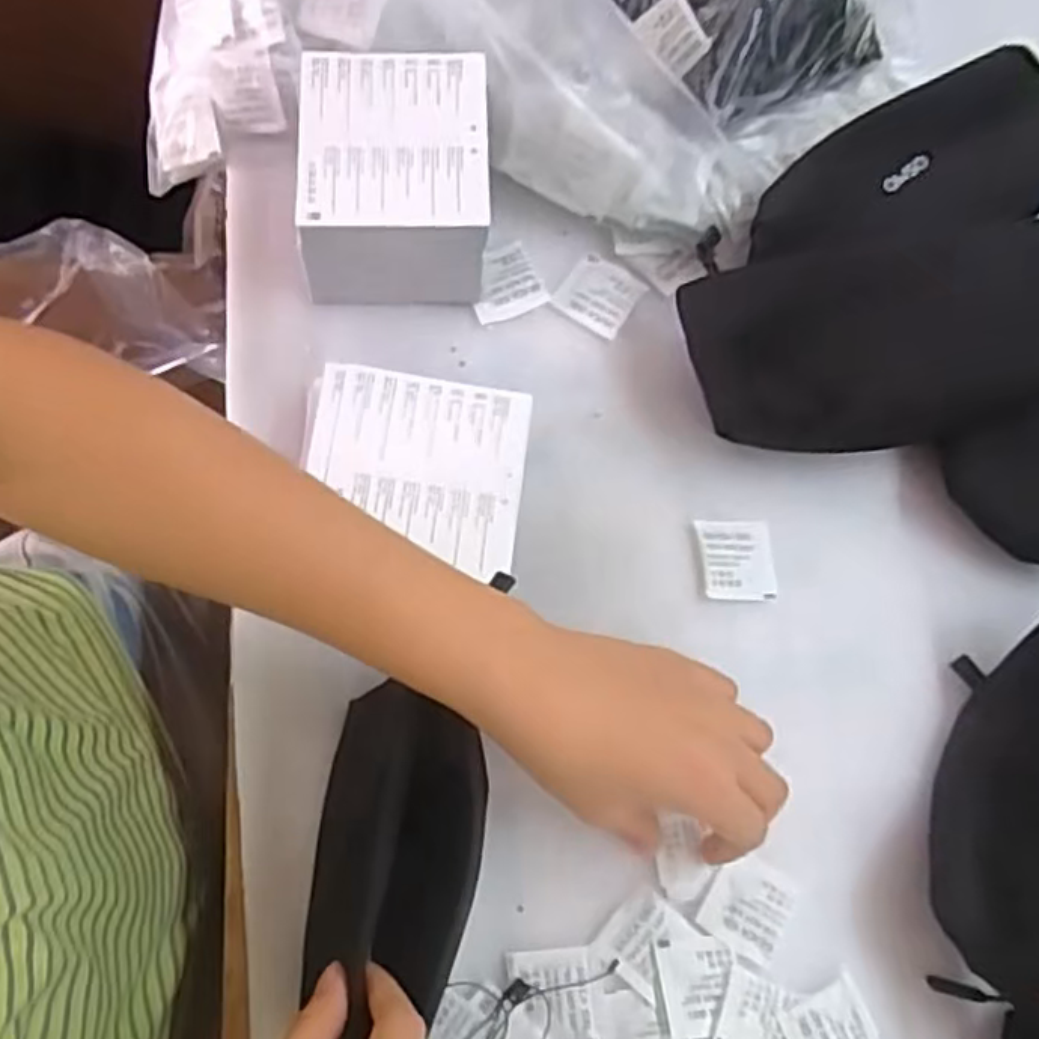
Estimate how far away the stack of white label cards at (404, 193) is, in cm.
46.8
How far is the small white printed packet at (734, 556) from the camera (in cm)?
45.5
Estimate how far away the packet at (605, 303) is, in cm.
49.0
